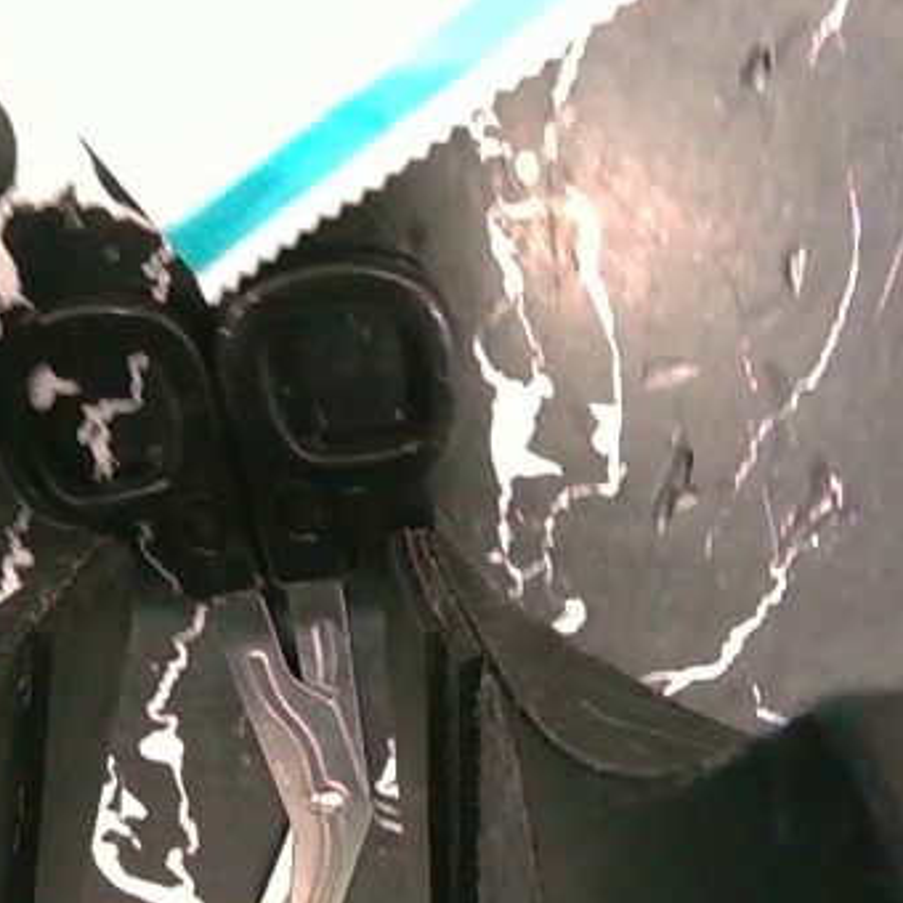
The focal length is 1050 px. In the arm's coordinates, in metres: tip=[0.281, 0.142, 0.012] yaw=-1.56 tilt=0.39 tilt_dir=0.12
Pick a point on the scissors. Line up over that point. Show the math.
Scissors: at (277, 447)
Where the gripper would land: (256, 544)
Gap right in the picture ~ 0.003 m
Gap up in the picture ~ 0.016 m
Picture right, in the arm's axes = (cos(yaw), sin(yaw)) = (cos(-1.56), sin(-1.56)) = (0.011, -1.000)
Picture up, in the arm's axes = (-sin(yaw), cos(yaw)) = (1.000, 0.011)
Move = gap right * picture right + gap up * picture up = 0.003 * (0.011, -1.000) + 0.016 * (1.000, 0.011) = (0.016, -0.003) m
Goal = tip + move = (0.281, 0.142) + (0.016, -0.003) = (0.297, 0.139) m
Length of the move = sqrt(0.016**2 + (-0.003)**2) = 0.016 m
Lined up to begin with (within 0.02 m)? 0.016 < 0.02, so yes
